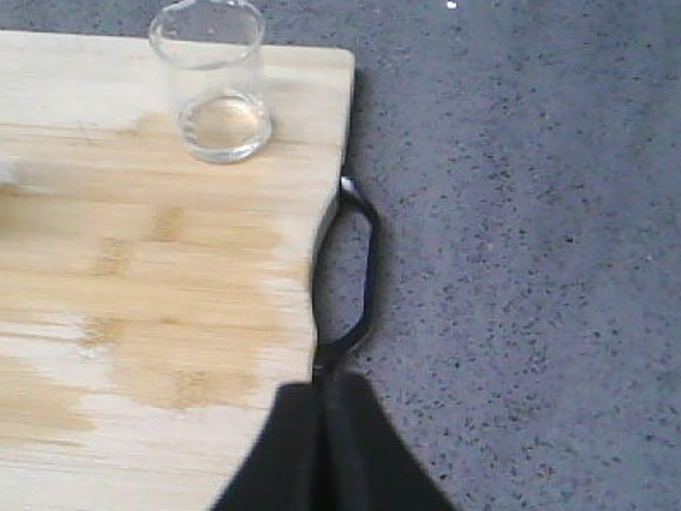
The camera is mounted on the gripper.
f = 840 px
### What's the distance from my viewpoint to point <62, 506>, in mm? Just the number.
283

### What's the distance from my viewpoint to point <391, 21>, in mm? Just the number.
476

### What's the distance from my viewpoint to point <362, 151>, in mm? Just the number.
411

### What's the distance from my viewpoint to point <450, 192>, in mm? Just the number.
392

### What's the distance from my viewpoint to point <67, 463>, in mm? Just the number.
293

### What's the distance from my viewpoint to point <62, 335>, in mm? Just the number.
325

